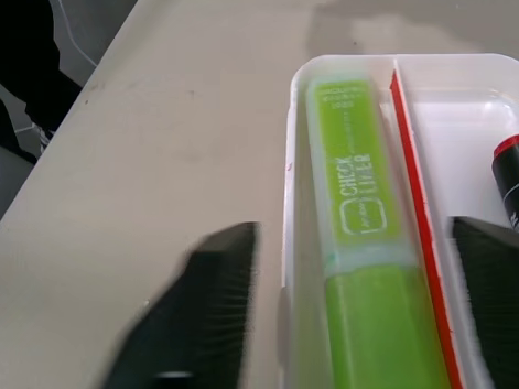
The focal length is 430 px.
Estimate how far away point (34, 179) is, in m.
0.153
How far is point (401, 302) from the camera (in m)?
0.109
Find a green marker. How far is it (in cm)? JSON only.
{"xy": [390, 379], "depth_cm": 9.9}
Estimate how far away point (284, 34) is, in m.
0.212
